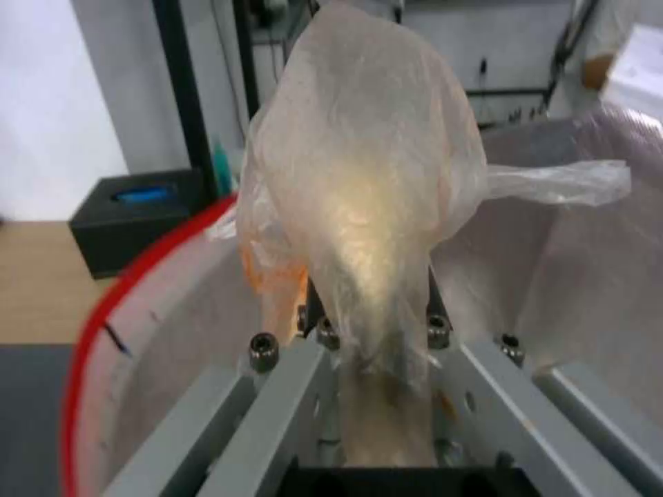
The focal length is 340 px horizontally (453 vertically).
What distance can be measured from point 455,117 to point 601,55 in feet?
5.714

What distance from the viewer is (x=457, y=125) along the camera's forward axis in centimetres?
12.5

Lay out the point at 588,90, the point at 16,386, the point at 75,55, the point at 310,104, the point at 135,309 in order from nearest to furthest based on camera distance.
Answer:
the point at 310,104, the point at 135,309, the point at 16,386, the point at 75,55, the point at 588,90

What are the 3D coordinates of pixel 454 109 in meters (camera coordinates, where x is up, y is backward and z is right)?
(0.039, -0.126, 0.044)

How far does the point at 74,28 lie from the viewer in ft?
1.858

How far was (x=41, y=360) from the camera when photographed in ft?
1.640

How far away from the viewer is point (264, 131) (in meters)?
0.120

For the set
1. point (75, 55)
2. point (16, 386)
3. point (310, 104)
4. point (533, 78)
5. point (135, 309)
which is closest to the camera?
point (310, 104)

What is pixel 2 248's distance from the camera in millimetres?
684

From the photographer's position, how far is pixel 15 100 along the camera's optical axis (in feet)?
2.036

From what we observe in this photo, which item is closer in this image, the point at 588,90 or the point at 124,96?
the point at 124,96

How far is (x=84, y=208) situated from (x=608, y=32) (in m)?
1.870

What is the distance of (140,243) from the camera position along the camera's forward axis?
58.3 cm

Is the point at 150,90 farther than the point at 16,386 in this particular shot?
Yes

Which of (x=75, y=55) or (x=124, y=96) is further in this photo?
(x=124, y=96)

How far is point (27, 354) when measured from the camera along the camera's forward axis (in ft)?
1.668

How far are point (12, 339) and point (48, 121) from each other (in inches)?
12.32

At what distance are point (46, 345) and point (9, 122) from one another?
0.366 meters

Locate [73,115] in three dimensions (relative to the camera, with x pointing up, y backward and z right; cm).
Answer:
(19.1, -62.8, -49.2)

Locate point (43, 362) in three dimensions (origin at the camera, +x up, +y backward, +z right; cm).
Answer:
(-12.5, -49.8, -43.5)

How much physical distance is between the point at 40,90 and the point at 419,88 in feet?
2.531

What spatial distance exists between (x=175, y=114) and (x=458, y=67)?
8.151 ft

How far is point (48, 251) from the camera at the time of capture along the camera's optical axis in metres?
0.671
